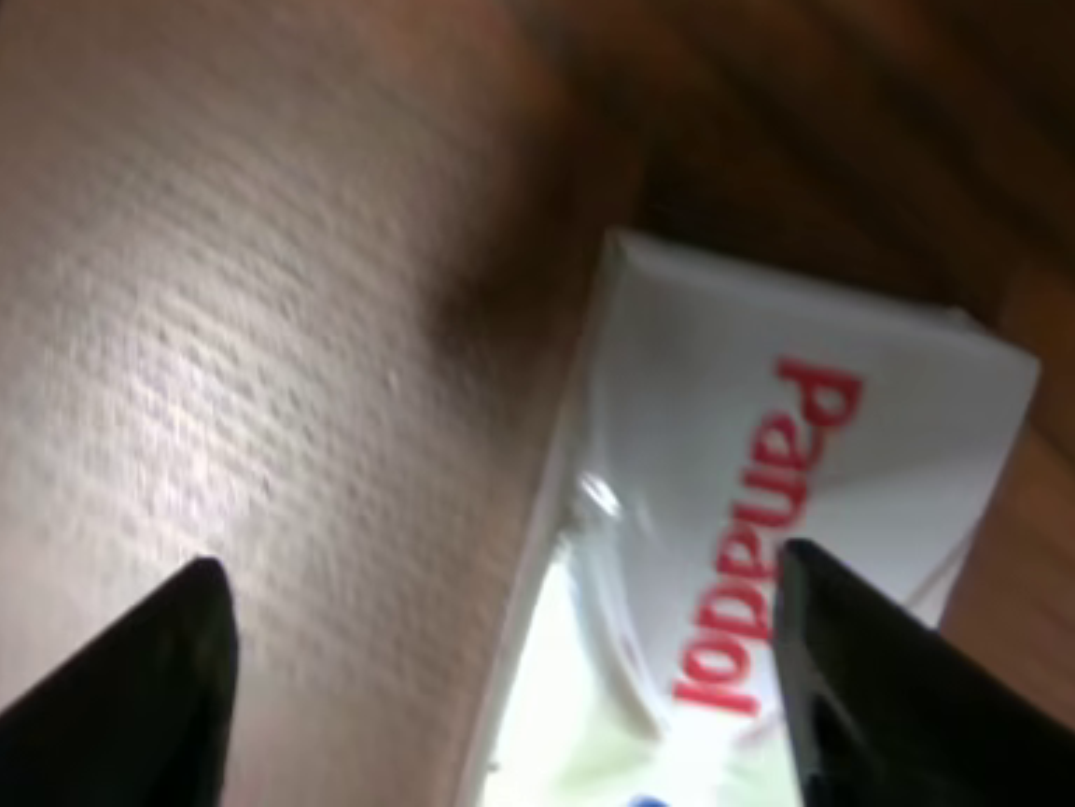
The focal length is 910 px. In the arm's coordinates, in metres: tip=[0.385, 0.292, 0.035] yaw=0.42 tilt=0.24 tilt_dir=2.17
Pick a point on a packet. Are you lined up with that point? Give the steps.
Packet: pixel (793, 410)
Spot straight below the gripper: (497, 472)
Error right in the picture ≈ 0.037 m
Error up in the picture ≈ 0.017 m
Picture right, in the arm's axes = (cos(yaw), sin(yaw)) = (cos(0.42), sin(0.42)) = (0.913, 0.408)
Picture up, in the arm's axes = (-sin(yaw), cos(yaw)) = (-0.408, 0.913)
Move = error right · picture right + error up · picture up = 0.037 · (0.913, 0.408) + 0.017 · (-0.408, 0.913) = (0.027, 0.031) m
Target = tip + move = (0.385, 0.292) + (0.027, 0.031) = (0.412, 0.323) m
Length of the move = √(0.027² + 0.031²) = 0.041 m
Lined up (within 0.02 m)? 0.041 ≥ 0.02, so no
